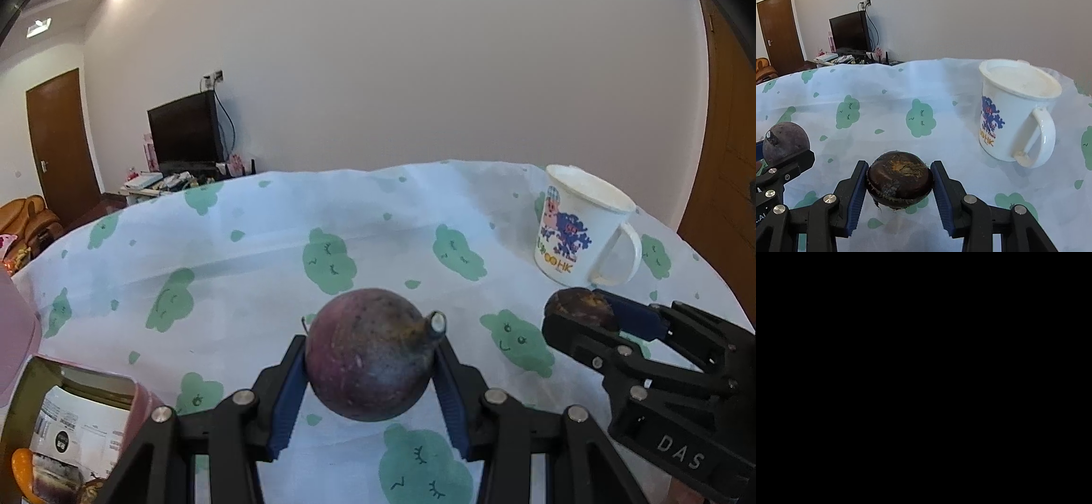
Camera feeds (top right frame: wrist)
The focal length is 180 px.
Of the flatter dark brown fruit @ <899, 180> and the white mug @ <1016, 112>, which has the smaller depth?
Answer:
The flatter dark brown fruit.
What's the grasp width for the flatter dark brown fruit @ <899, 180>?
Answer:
About 40 mm.
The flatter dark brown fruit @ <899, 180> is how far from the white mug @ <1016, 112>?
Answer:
About 120 mm.
